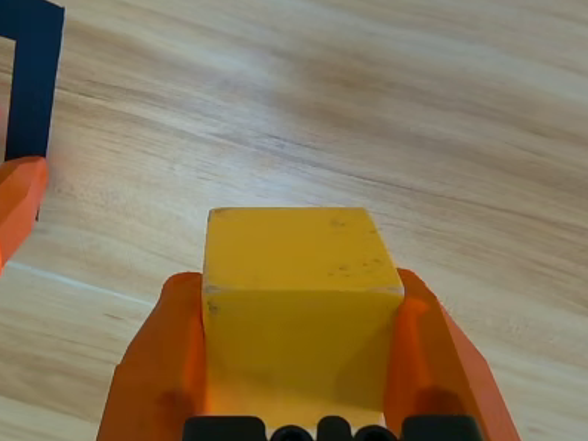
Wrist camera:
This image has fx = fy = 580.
(1) Estimate the distance from the camera to the spot at (419,157).
Solution: 10.4 inches
(2) Give the depth of the spot at (145,33) relative to the camera.
Solution: 9.9 inches
(3) Along the viewing direction, how far away is the spot at (542,110)?
Solution: 10.0 inches
(4) What's the depth of the spot at (30,89) in this frame?
Solution: 10.3 inches
(5) Depth-wise, the spot at (510,166) or the spot at (259,388): which comes first?
Solution: the spot at (259,388)
(6) So how far away from us is the spot at (459,311) in this picture?
Solution: 11.4 inches
